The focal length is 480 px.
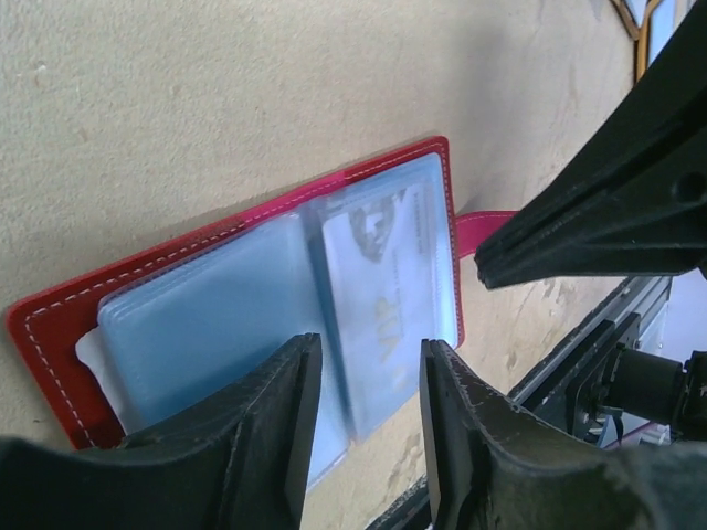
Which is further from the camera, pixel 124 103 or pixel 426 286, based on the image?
pixel 426 286

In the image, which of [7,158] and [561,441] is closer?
[561,441]

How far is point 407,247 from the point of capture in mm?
184

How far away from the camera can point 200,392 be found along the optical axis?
0.13 m

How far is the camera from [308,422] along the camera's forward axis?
12.5 centimetres

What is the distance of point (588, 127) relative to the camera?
32.6 centimetres

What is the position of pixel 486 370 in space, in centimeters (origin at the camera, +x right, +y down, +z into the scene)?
(8.1, 6.4, 28.2)

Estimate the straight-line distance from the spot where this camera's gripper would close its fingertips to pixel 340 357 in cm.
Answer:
2.3

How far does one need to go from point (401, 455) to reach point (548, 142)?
200 millimetres

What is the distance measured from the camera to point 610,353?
446 millimetres

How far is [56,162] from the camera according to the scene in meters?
0.11

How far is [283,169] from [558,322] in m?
0.29

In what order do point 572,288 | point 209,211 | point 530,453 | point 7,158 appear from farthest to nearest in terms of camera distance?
point 572,288 → point 209,211 → point 7,158 → point 530,453

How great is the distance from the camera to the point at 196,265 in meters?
0.13

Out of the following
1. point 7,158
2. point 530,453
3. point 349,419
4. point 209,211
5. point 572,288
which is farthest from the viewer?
point 572,288

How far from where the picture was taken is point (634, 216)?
13.6 centimetres

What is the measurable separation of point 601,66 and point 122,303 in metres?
0.34

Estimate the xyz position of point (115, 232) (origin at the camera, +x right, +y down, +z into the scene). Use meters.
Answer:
(-0.056, -0.008, 0.118)

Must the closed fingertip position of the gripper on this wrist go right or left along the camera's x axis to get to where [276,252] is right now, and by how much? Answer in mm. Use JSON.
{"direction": "left", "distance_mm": 28}

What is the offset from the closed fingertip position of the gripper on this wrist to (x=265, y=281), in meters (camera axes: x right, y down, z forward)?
(-0.031, -0.020, -0.006)

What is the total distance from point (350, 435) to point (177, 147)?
0.12 metres

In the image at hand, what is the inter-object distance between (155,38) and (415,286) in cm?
12.2

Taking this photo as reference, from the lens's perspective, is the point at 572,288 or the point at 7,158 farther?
the point at 572,288

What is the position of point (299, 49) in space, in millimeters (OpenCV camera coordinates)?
(-16, -65, 145)

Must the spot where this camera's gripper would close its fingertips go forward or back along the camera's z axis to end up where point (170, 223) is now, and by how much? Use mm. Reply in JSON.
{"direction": "back", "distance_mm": 21}

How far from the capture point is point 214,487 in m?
0.06

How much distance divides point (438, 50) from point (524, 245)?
0.289 ft
